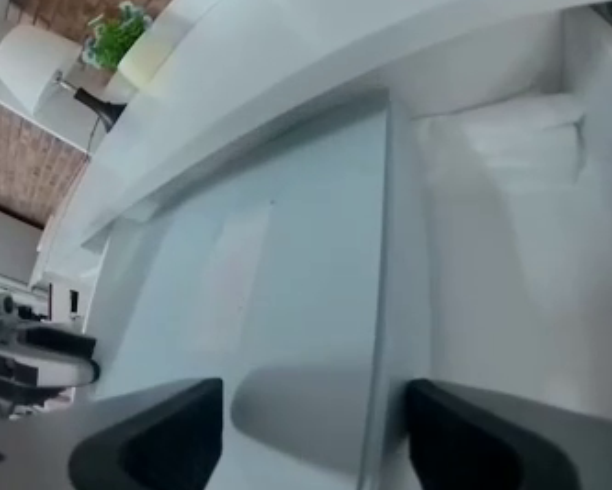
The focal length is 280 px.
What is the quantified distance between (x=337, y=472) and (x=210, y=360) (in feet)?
0.23

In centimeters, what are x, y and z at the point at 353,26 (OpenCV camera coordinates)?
(2.0, -9.2, 9.7)

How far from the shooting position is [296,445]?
0.258ft

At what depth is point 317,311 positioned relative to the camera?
9.7 cm

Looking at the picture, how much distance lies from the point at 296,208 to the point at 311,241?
0.064 ft

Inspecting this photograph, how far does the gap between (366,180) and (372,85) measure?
68 millimetres

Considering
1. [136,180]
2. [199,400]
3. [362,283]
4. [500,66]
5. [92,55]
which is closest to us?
[199,400]

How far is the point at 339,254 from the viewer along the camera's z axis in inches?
3.99

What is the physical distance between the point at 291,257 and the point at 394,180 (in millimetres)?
51

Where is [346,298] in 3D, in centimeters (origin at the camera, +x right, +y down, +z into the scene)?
(1.4, 1.8, 9.4)

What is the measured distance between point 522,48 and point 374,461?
0.629ft

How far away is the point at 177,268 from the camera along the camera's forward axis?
153 mm

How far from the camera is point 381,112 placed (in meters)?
0.12

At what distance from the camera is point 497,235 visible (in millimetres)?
126

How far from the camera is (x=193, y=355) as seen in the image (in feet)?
0.39

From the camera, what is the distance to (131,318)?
16.6 centimetres

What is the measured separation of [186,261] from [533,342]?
180mm

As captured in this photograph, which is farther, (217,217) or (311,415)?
(217,217)

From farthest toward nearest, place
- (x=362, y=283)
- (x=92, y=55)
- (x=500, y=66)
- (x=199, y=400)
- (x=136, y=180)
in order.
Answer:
(x=92, y=55) → (x=136, y=180) → (x=500, y=66) → (x=362, y=283) → (x=199, y=400)

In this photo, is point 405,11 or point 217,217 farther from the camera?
point 217,217

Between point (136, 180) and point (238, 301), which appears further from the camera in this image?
point (136, 180)

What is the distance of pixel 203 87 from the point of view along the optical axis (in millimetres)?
160

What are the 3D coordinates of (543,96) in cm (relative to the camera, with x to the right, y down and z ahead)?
(13.4, -8.5, 11.6)
